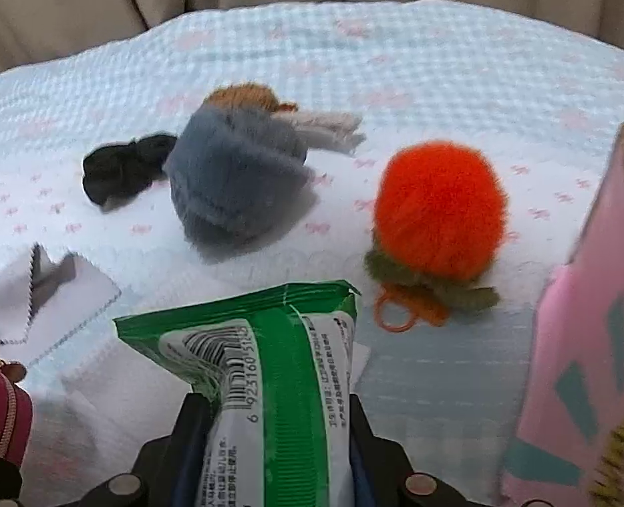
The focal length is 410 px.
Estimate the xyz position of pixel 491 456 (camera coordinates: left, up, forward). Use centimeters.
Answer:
(-7.7, -8.0, 14.2)

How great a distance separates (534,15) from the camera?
0.564 meters

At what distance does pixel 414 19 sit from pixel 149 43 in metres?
0.340

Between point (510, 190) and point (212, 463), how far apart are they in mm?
252

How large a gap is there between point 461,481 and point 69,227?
1.007 feet

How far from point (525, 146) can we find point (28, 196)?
1.441 feet

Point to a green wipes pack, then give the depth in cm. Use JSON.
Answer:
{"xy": [268, 448], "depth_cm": 8.5}

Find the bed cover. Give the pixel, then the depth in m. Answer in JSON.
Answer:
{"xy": [468, 67], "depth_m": 0.380}

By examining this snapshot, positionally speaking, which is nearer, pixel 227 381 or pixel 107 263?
pixel 227 381

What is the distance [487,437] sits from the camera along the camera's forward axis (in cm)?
14.8

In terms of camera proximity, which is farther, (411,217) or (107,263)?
(107,263)

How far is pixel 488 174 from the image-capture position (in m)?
0.166

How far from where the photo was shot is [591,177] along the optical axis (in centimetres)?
26.9

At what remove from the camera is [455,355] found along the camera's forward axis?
6.90 inches

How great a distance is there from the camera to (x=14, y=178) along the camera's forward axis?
341 millimetres

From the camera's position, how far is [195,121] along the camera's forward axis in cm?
20.1

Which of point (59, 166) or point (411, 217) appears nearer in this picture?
point (411, 217)

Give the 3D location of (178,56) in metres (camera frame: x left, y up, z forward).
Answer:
(0.155, 0.246, 0.440)

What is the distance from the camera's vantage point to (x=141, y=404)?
0.179 m
